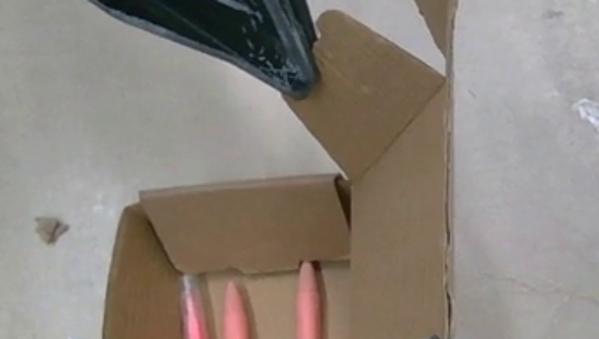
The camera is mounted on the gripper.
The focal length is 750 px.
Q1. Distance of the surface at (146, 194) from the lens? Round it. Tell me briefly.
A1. Around 33 centimetres.

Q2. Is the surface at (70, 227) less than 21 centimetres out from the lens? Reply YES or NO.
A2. NO

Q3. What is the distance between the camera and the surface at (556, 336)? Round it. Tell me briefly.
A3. Roughly 33 centimetres from the viewpoint.

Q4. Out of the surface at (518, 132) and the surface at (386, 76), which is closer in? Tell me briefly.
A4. The surface at (386, 76) is closer to the camera.

